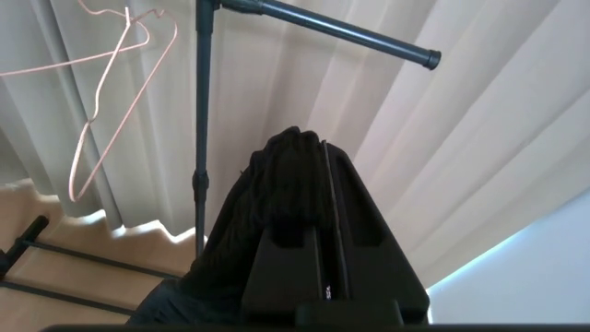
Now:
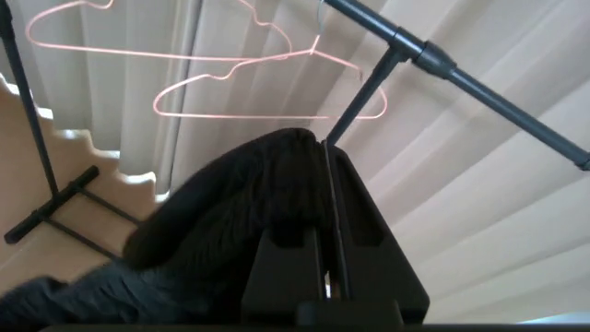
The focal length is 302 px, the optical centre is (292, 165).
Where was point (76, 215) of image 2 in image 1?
[31, 270]
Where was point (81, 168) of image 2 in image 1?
[26, 221]
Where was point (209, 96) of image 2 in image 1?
[118, 112]
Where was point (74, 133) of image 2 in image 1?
[14, 189]
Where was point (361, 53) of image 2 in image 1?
[233, 23]
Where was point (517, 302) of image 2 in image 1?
[486, 235]
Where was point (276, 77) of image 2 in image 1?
[170, 74]
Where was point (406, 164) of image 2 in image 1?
[326, 126]
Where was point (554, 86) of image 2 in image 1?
out of view
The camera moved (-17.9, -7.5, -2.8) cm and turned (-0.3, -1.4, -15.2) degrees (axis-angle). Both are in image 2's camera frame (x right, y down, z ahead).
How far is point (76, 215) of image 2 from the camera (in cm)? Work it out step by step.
Same point in image 1: (31, 270)
Lens distortion: small
Without the rotation = (31, 270) rotated by (0.3, 1.4, 15.2) degrees = (26, 197)
Disparity in x = 26 - 76 = -50 px
Pixels from centre = 26 - 292 = -266 px
Depth = (focal length · move right - pixels from centre · move ahead) / disparity = (302 · (-17.9) - (-266) · (-2.8)) / (-50) = (-5405.8 - 744.8) / (-50) = -6150.6 / (-50) = 123.0 cm
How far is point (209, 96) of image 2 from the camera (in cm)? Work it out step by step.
Same point in image 1: (118, 112)
Lens distortion: small
Without the rotation = (118, 112) rotated by (0.3, 1.4, 15.2) degrees = (147, 69)
Disparity in x = 147 - 209 = -62 px
Pixels from centre = 147 - 292 = -145 px
Depth = (focal length · move right - pixels from centre · move ahead) / disparity = (302 · (-17.9) - (-145) · (-2.8)) / (-62) = (-5405.8 - 406) / (-62) = -5811.8 / (-62) = 93.7 cm
